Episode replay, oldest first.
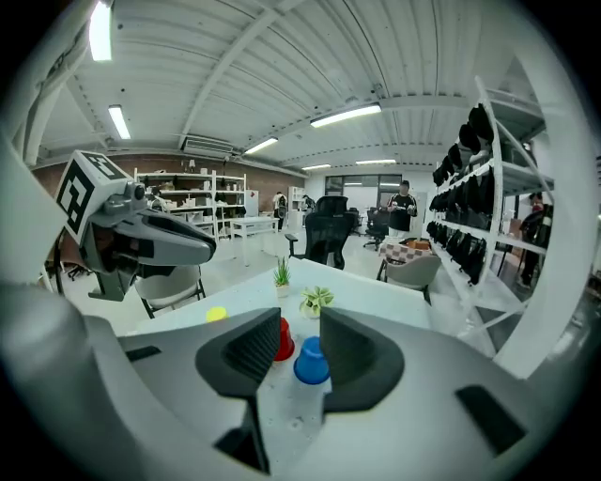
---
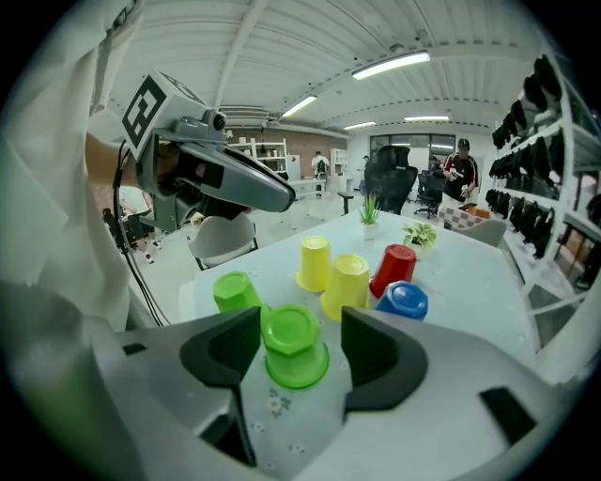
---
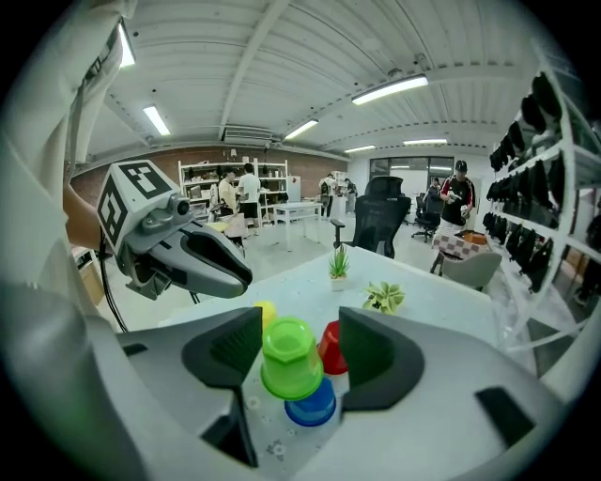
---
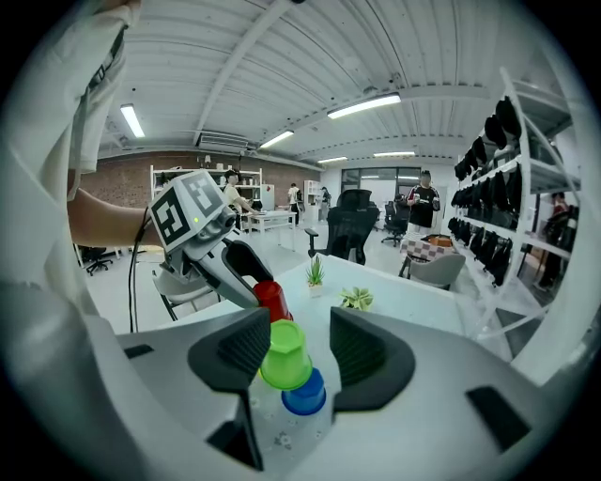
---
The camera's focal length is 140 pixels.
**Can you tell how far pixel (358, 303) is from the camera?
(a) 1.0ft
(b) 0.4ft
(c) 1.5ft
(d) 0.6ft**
a

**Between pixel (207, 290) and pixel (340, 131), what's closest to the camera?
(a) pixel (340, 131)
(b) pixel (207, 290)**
b

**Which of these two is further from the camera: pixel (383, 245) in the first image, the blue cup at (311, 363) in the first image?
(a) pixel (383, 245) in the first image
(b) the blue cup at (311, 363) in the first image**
a

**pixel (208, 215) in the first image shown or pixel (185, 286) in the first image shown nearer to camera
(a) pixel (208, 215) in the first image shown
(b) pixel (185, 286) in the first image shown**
b

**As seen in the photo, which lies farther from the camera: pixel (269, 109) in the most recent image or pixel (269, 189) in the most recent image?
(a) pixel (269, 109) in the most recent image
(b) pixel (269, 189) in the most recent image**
b

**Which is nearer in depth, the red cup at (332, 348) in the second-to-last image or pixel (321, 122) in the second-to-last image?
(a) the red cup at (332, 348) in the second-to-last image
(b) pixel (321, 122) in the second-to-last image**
a

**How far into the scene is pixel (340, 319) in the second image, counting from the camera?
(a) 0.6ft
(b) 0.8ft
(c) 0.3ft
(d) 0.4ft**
a

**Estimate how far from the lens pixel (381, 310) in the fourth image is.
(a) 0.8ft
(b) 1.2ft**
b

